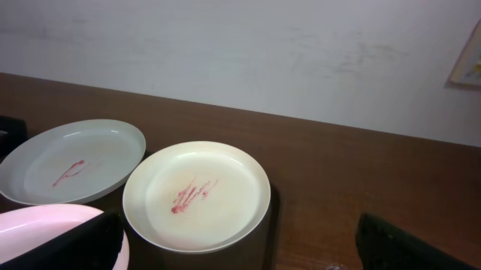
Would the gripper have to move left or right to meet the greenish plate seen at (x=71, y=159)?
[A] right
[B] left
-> B
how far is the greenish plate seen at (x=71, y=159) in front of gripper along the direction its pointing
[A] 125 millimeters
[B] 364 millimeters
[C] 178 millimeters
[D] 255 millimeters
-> D
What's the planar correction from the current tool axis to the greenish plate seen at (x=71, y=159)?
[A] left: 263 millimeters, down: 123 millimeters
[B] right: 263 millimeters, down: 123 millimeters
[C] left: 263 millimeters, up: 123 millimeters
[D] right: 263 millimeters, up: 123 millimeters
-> A
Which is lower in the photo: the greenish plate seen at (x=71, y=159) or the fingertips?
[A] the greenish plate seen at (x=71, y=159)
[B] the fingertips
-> B
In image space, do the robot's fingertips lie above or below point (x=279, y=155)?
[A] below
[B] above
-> A
